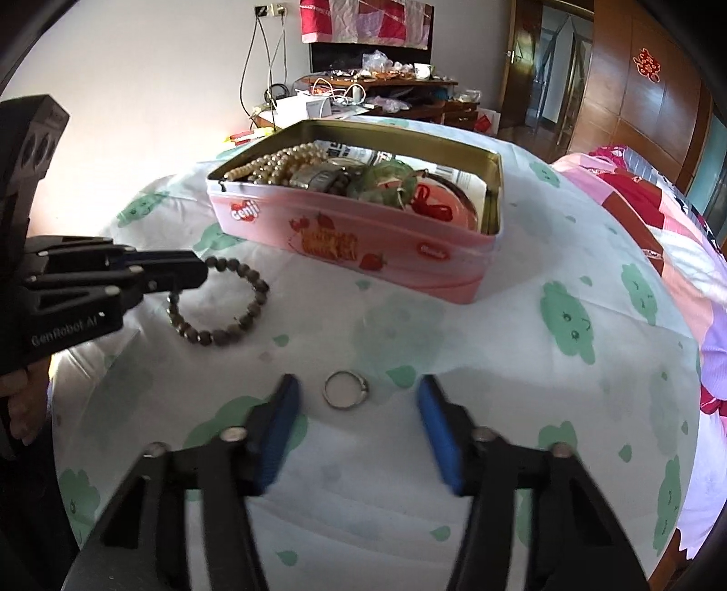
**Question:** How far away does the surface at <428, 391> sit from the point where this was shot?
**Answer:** It's 10.3 cm away.

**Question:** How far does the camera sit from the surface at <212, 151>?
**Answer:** Looks like 113.3 cm.

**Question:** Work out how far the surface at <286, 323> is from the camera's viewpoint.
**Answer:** It's roughly 14.4 cm from the lens.

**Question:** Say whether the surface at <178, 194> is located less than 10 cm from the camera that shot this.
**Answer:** No.

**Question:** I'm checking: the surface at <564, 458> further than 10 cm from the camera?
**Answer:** No.

